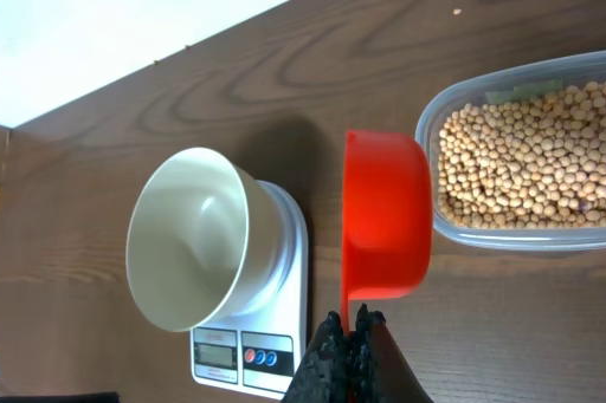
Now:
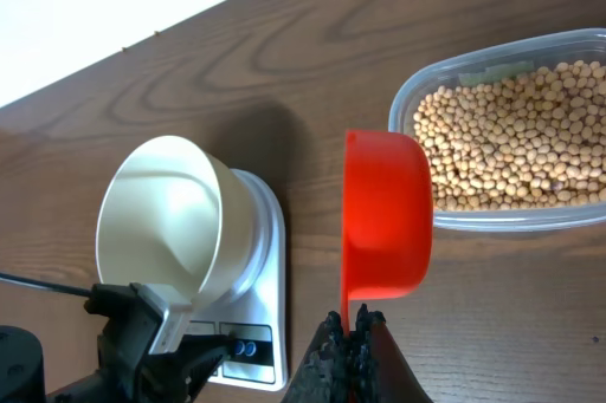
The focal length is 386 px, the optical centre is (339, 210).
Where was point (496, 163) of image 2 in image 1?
[523, 181]
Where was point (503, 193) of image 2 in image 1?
[530, 211]
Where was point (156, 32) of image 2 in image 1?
[187, 46]
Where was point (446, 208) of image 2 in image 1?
[471, 225]
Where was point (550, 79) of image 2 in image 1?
[580, 98]
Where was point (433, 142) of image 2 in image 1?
[459, 159]
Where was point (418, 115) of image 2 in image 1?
[444, 131]
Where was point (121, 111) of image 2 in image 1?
[151, 122]
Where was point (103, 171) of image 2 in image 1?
[134, 180]
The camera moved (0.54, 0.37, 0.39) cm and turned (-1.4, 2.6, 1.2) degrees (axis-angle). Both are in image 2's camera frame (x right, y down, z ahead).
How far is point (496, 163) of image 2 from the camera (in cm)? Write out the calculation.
Same point in image 1: (523, 181)
Lens distortion: small
With the camera's turn undone = (523, 181) rotated by (1.4, -2.6, -1.2) degrees = (502, 169)
Disparity in x = 502 − 496 = 6 px, too small to triangulate
Depth by eye ≈ 25.5 cm
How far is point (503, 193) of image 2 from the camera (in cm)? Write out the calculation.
Same point in image 1: (530, 211)
Lens distortion: small
With the camera's turn undone = (530, 211) rotated by (1.4, -2.6, -1.2) degrees = (509, 198)
Disparity in x = 509 − 503 = 6 px, too small to triangulate
Depth by eye ≈ 25.2 cm
